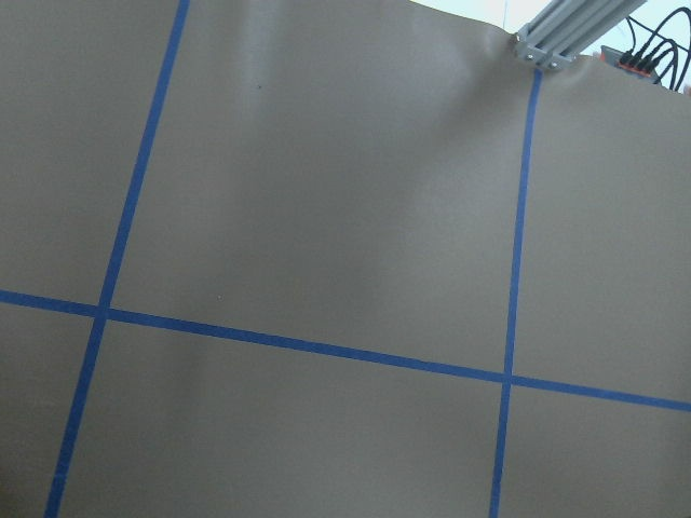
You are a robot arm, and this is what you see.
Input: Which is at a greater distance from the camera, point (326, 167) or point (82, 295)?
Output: point (326, 167)
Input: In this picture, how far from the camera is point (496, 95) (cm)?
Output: 57.6 centimetres
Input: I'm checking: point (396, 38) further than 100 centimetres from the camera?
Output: no
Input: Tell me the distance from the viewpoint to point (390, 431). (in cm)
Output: 48.8 centimetres
